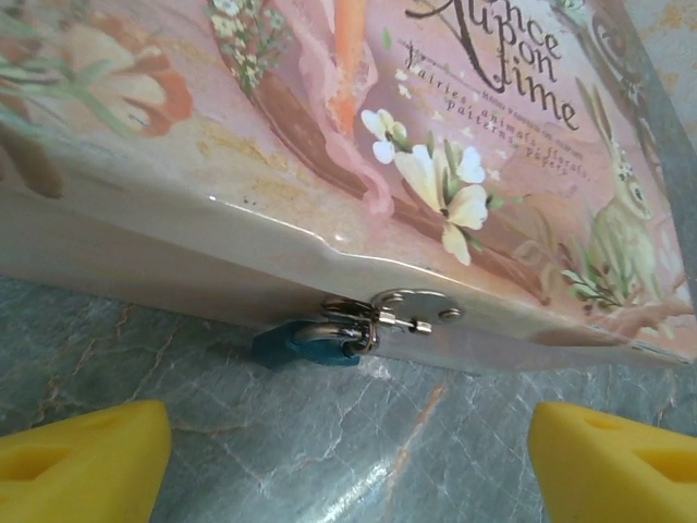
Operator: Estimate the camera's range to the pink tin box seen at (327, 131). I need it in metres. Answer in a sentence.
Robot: Along the camera's viewing axis, the pink tin box seen at (327, 131) is 0.078 m out.
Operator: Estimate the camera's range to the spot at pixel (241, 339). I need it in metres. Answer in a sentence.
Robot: Along the camera's viewing axis, the spot at pixel (241, 339) is 0.145 m out.
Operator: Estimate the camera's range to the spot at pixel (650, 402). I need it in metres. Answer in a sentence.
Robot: Along the camera's viewing axis, the spot at pixel (650, 402) is 0.286 m out.
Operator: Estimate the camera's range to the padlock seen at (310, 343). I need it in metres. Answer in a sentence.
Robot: Along the camera's viewing axis, the padlock seen at (310, 343) is 0.111 m out.
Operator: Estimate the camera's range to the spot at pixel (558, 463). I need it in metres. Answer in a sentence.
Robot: Along the camera's viewing axis, the spot at pixel (558, 463) is 0.083 m out.
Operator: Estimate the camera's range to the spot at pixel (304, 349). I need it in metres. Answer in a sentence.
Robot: Along the camera's viewing axis, the spot at pixel (304, 349) is 0.113 m out.
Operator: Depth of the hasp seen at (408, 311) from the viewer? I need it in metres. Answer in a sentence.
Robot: Measured from the camera, the hasp seen at (408, 311) is 0.093 m away.
